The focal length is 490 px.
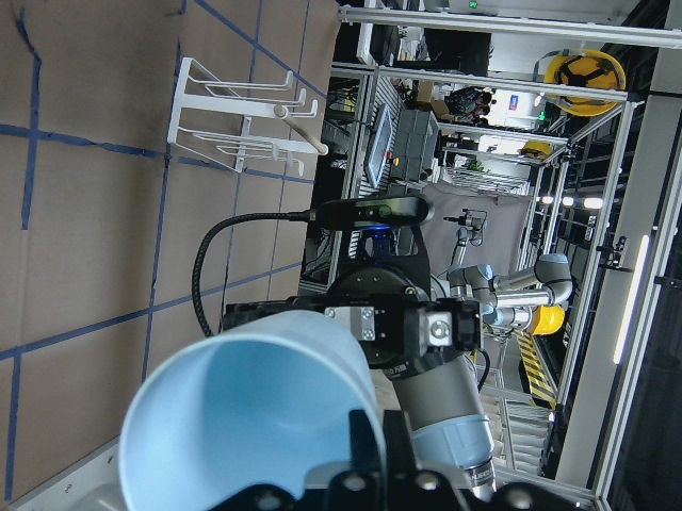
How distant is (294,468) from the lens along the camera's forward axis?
0.195 m

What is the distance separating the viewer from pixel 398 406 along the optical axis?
0.463m

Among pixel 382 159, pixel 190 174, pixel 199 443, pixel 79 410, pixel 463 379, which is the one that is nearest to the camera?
pixel 199 443

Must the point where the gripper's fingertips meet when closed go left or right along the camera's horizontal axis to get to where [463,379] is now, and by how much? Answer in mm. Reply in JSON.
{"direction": "right", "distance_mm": 92}

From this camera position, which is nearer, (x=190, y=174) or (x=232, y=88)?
(x=190, y=174)

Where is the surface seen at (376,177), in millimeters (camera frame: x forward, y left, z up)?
(2054, -130, 324)

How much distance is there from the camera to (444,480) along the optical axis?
0.114m

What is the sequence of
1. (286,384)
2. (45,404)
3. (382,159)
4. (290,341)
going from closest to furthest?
(290,341), (286,384), (45,404), (382,159)

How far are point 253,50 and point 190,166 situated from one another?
0.284 meters

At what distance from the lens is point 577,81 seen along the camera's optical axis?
175.8cm

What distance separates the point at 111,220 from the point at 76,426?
0.921ft

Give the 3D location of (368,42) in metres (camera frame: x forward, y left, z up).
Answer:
(1.766, -0.081, 0.764)

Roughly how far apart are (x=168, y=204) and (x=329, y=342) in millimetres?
663

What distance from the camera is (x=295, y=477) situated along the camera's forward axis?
192 mm

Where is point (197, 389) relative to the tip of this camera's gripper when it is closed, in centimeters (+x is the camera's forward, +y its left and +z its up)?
(2.5, 6.7, 0.8)

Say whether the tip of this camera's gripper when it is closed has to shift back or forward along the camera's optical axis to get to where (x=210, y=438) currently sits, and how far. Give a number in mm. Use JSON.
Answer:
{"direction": "forward", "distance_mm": 25}

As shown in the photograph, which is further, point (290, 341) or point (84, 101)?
point (84, 101)

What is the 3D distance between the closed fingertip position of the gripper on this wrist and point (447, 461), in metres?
0.299

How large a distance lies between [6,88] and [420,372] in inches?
18.77

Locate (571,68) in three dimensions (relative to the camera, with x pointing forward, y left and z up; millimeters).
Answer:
(1722, -792, 653)

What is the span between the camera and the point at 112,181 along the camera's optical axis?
63.9cm

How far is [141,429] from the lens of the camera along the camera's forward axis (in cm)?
15.5

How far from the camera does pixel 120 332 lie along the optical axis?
2.342 feet

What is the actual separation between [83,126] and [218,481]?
53.2 cm

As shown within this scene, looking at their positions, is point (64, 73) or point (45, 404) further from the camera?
point (45, 404)

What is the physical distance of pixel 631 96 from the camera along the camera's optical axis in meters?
1.622

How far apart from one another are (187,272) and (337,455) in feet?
2.329
